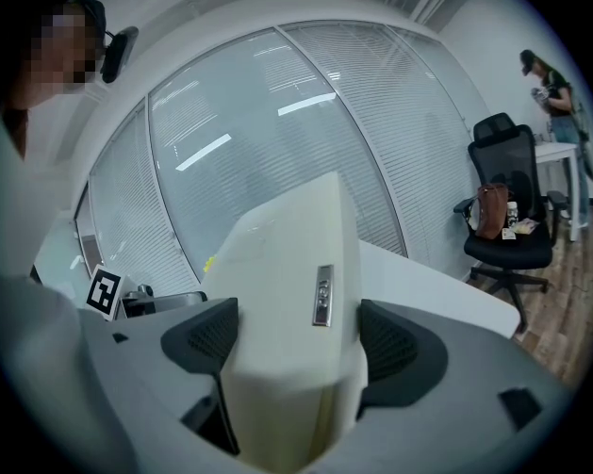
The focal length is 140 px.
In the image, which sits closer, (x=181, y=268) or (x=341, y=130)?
(x=341, y=130)

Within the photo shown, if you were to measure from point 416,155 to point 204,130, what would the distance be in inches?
44.79

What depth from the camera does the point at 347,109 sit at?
1.756 feet

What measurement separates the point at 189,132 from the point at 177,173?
0.240 meters

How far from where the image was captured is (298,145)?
0.583 metres

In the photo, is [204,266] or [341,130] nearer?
[341,130]

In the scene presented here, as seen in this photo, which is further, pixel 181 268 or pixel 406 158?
pixel 181 268

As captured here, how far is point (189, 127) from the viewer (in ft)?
1.792

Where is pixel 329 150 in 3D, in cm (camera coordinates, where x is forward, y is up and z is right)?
(58.6, 40.1, 15.3)

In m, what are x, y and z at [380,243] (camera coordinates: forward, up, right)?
(0.657, -0.035, 0.423)

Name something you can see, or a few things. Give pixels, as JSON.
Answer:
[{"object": "sheet", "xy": [286, 296]}, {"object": "small silver tag", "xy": [322, 296]}]

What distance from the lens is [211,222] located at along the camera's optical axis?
24.68 inches

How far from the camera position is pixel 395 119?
1.753ft

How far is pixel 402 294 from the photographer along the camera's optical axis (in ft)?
0.693

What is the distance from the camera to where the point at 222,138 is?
56.6 centimetres

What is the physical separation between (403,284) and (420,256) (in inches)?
25.84

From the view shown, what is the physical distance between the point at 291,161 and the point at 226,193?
1.102 ft

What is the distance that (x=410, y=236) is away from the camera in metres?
0.635
